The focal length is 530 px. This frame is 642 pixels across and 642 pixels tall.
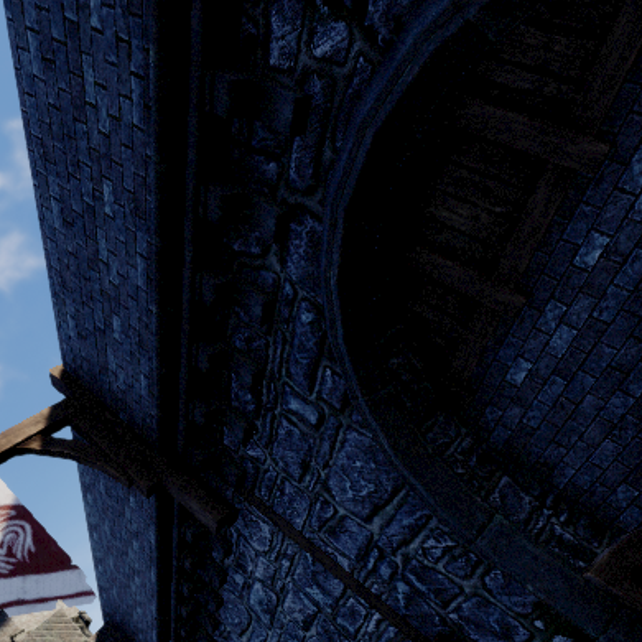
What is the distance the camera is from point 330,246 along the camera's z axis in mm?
4595

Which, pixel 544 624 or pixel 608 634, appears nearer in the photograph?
pixel 608 634

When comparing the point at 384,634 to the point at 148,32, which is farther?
the point at 384,634

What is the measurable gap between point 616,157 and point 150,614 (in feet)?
40.1

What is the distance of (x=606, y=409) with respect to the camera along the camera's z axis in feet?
16.5

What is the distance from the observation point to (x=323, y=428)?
5.97 m

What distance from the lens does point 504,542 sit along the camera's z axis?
16.0 ft

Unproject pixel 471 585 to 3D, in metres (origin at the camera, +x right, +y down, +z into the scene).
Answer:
(1.56, 2.80, 5.55)

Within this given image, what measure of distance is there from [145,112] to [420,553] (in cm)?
538

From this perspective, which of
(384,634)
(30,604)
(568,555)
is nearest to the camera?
(568,555)

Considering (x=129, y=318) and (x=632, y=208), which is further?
(x=129, y=318)

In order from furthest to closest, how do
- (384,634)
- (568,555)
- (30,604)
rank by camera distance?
(384,634) → (30,604) → (568,555)

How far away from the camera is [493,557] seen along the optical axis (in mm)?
4909

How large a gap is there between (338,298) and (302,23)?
2.19m

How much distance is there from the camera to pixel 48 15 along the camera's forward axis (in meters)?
5.20

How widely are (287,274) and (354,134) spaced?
1706mm

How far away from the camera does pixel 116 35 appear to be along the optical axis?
15.6 ft

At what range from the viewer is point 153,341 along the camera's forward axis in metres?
6.35

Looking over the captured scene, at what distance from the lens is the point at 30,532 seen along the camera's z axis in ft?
20.1

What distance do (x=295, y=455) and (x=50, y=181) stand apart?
4.61 m

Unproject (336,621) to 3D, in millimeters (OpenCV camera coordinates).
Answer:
(200, 4374, 7448)

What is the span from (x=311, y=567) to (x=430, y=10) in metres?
6.65

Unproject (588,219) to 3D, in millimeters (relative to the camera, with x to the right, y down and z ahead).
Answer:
(2127, -798, 4511)
